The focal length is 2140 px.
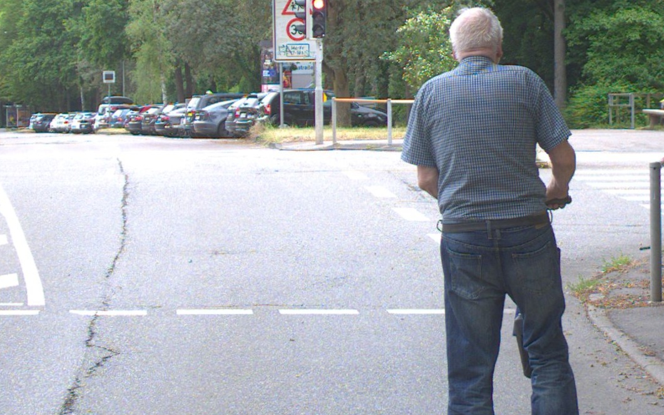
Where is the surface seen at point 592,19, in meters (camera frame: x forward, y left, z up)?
(61.29, -7.48, 5.38)

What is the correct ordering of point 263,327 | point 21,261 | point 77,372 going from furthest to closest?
point 21,261 → point 263,327 → point 77,372

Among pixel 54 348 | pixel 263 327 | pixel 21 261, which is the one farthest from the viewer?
pixel 21 261

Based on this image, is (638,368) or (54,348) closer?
(638,368)

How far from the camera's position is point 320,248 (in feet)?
63.4

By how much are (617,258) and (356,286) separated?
3.24 m

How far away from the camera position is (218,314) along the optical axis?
1441cm

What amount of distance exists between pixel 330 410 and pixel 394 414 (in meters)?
0.32

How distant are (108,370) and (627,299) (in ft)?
15.2

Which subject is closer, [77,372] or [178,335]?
[77,372]

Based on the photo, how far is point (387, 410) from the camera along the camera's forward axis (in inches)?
412

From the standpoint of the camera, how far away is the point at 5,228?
21.3 meters

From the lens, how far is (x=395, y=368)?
11.9 m

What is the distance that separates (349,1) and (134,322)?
131 feet

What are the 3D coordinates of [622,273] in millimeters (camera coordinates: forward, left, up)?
(17202, -2335, -532)

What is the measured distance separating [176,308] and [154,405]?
4.21m

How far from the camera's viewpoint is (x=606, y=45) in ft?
202

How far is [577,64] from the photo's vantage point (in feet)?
204

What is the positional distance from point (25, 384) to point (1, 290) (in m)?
4.76

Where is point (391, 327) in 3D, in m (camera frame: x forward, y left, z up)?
(13.69, -0.38, -0.76)

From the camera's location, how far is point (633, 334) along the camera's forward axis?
1332cm

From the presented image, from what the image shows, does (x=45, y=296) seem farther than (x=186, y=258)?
No

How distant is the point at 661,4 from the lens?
6133 cm
